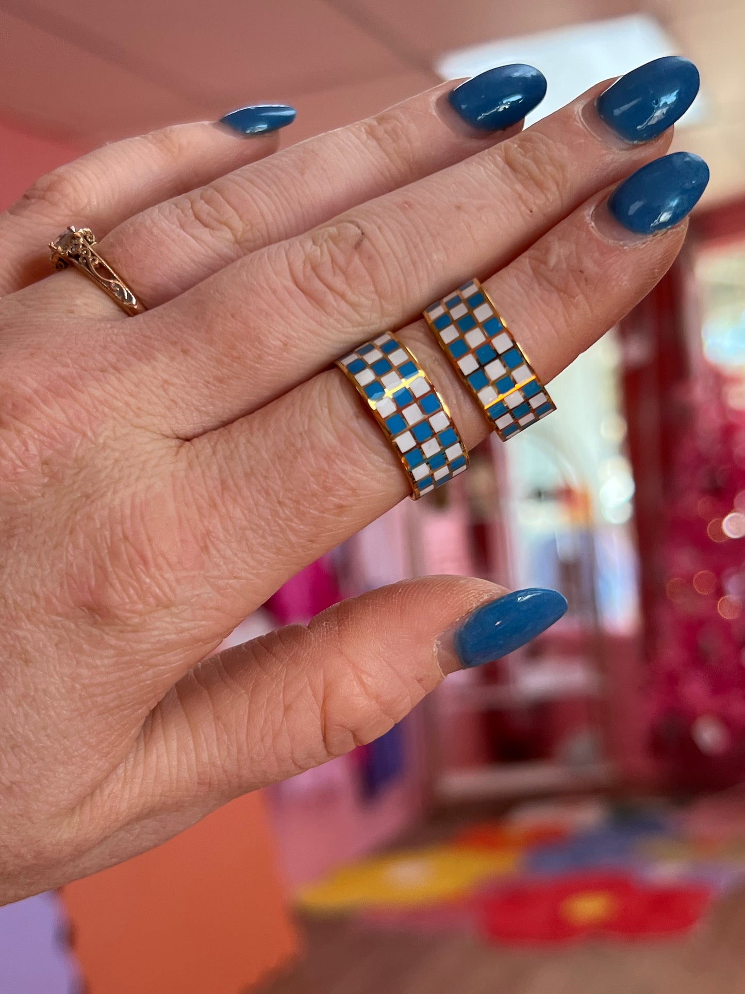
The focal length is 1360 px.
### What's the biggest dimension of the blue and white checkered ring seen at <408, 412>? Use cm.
2.0 centimetres.

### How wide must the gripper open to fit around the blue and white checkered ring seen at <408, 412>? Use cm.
0.8 centimetres.

